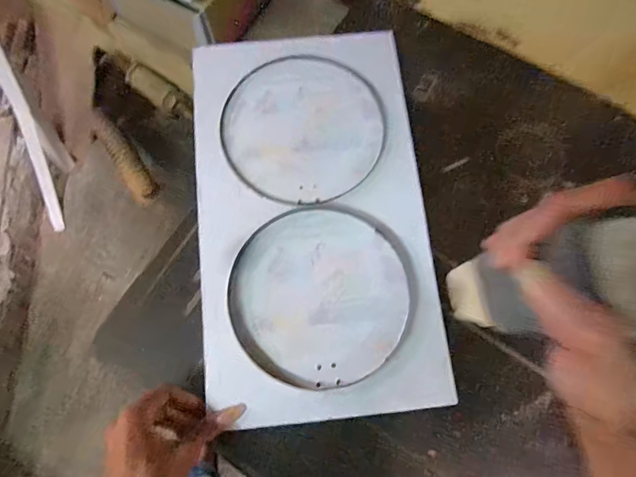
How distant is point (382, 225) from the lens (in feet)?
1.59

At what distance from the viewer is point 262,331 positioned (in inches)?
17.99

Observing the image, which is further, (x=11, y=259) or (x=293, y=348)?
(x=11, y=259)

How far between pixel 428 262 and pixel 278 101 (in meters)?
0.27

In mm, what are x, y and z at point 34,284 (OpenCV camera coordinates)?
(-868, 140, 1266)

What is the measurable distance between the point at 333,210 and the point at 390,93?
173 millimetres

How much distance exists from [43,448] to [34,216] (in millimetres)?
654

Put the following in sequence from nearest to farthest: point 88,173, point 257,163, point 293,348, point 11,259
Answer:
1. point 293,348
2. point 257,163
3. point 11,259
4. point 88,173

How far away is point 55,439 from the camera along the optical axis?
3.740 ft

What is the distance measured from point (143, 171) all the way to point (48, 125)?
52.0 centimetres

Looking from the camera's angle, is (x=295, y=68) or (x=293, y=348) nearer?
(x=293, y=348)

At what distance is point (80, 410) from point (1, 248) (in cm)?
50.7

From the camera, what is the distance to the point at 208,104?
0.51 m

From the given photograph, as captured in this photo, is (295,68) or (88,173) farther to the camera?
(88,173)

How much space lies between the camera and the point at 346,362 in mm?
450

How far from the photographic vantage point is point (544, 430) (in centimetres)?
44.4

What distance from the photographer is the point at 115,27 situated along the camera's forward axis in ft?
2.71

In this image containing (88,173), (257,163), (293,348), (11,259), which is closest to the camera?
(293,348)

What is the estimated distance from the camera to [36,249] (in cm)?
126.6

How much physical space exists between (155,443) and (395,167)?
15.08 inches

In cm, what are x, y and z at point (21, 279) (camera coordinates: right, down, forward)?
(-87.1, 12.0, 121.6)

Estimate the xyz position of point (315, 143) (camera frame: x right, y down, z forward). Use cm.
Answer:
(-0.2, -12.0, 52.5)

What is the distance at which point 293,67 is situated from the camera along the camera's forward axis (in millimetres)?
542
